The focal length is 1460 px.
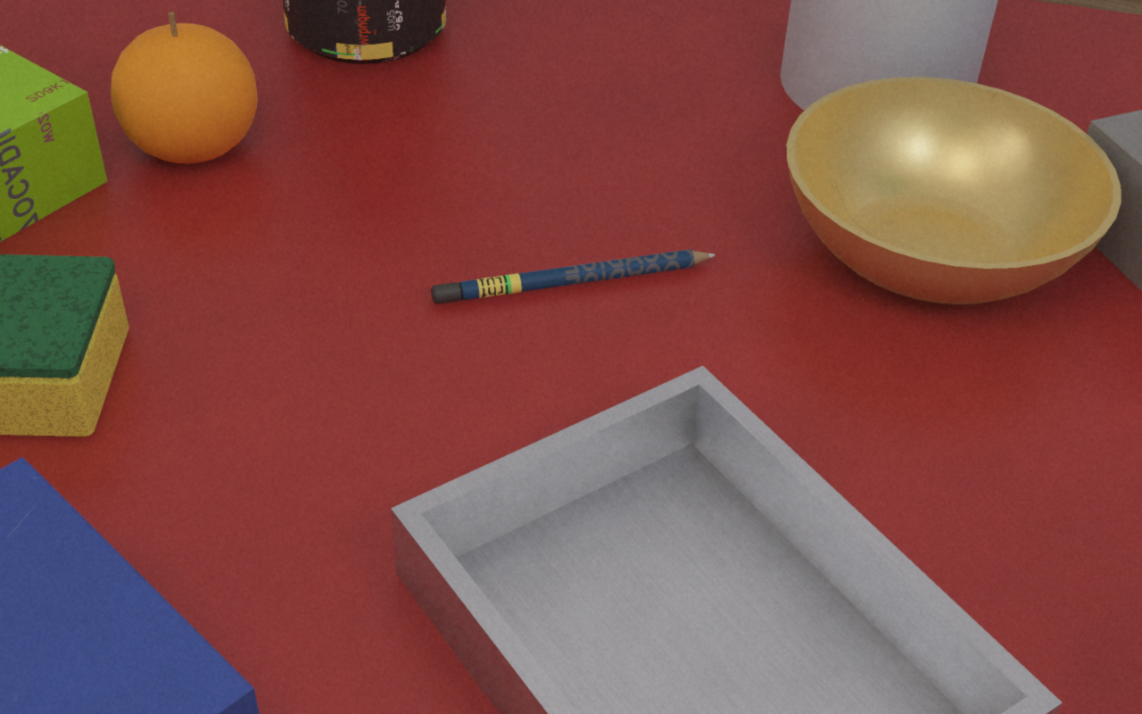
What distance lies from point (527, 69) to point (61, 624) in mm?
391

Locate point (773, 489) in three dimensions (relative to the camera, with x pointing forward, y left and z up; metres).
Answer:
(0.475, -0.066, -0.043)

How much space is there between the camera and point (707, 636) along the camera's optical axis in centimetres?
44.9

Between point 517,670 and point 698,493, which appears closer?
point 517,670

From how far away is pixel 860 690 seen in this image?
43.6cm

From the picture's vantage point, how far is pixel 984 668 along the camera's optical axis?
414 mm

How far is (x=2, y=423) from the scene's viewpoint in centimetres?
50.1

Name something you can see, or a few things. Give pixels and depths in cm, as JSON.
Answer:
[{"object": "bowl", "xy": [949, 187], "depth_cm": 62.1}]

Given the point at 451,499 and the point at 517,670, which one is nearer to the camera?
the point at 517,670

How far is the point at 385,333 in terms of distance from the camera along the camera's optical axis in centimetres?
55.3

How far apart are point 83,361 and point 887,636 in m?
0.281

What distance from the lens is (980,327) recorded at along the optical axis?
0.566 meters

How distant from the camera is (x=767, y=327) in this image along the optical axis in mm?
562

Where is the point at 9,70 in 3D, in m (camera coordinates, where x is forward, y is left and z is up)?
(0.596, 0.230, 0.117)

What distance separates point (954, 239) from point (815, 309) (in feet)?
0.246

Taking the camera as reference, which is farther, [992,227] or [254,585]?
[992,227]

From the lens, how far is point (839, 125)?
24.06 inches

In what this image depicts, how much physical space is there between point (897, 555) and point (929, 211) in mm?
220
